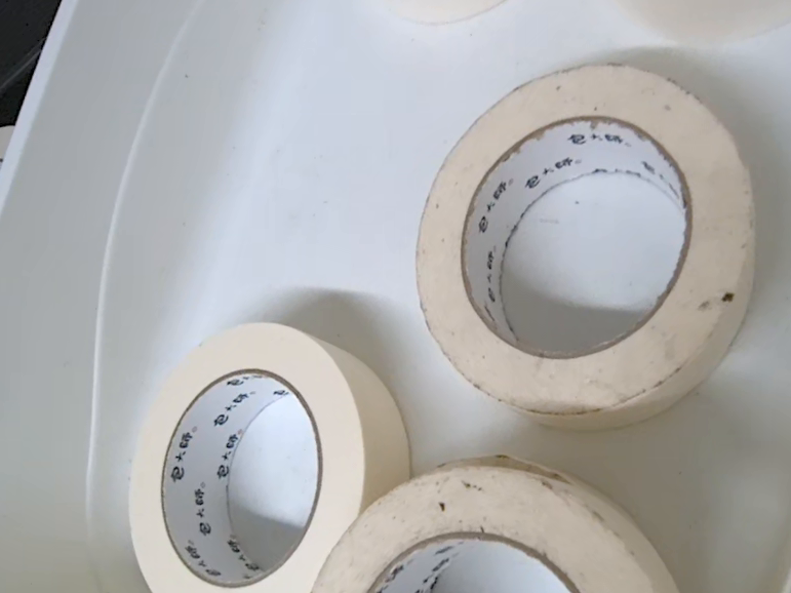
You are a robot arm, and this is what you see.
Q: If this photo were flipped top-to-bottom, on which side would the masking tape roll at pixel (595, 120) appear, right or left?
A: right
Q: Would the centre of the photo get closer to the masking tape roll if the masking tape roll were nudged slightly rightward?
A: no
